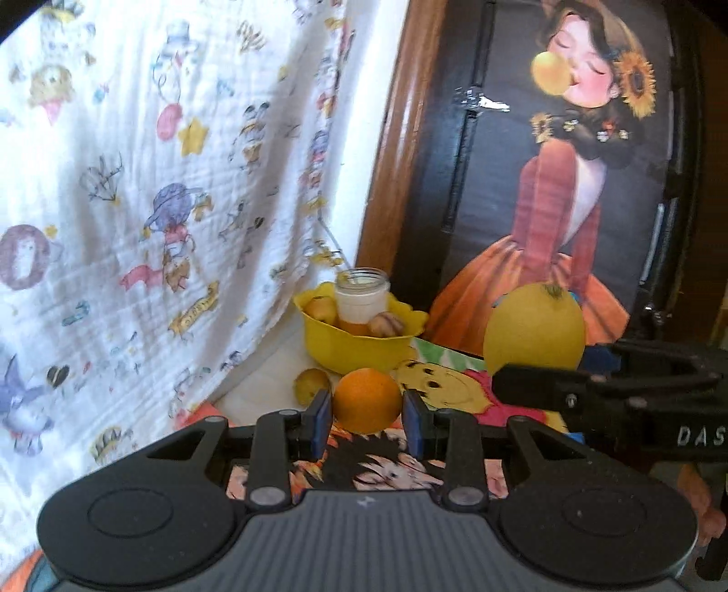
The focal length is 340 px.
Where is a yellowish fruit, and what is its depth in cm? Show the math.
Location: (322, 307)
Endpoints: (307, 303), (337, 313)
Apparent size = sqrt((337 - 307)**2 + (313 - 303)**2) = 32 px
Physical size ~ 4.8 cm
Distance = focal length * physical size / apparent size = 340 * 4.8 / 32 = 51.0 cm
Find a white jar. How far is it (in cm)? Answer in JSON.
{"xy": [362, 288], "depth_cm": 48.7}
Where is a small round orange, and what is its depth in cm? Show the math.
Location: (367, 397)
Endpoints: (367, 368), (367, 434)
Apparent size = 434 - 368 = 66 px
Physical size ~ 2.9 cm
Distance = focal length * physical size / apparent size = 340 * 2.9 / 66 = 14.9 cm
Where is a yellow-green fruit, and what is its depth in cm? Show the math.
Location: (314, 375)
Endpoints: (295, 395), (326, 374)
Apparent size = sqrt((326 - 295)**2 + (395 - 374)**2) = 37 px
Physical size ~ 5.0 cm
Distance = focal length * physical size / apparent size = 340 * 5.0 / 37 = 45.9 cm
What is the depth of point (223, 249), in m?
0.283
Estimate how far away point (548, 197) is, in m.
0.723
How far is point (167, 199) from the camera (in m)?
0.197
